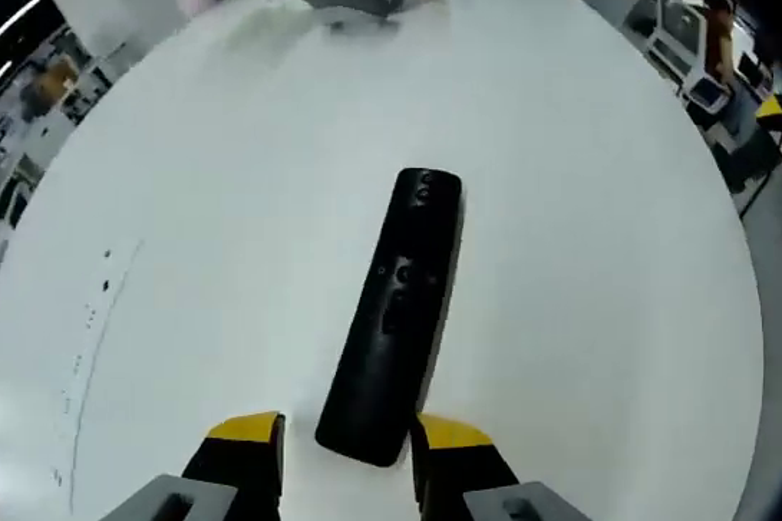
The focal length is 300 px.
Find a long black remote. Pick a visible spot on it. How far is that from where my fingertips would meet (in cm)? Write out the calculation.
Where the fingertips would meet: at (347, 380), depth ≈ 12.4 cm
Long black remote: at (370, 405), depth ≈ 11.8 cm
Ahead = object depth - fingertip depth = 11.8 - 12.4 = -0.6 cm
Right of the fingertips ≈ 1.0 cm
Down from the fingertips ≈ 0.9 cm
Straight-line distance = sqrt(ahead^2 + right^2 + down^2) = sqrt((-0.6)^2 + 1.0^2 + 0.9^2) = 1.5 cm
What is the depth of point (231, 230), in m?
0.192
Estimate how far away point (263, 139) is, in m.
0.226
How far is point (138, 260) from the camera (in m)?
0.199
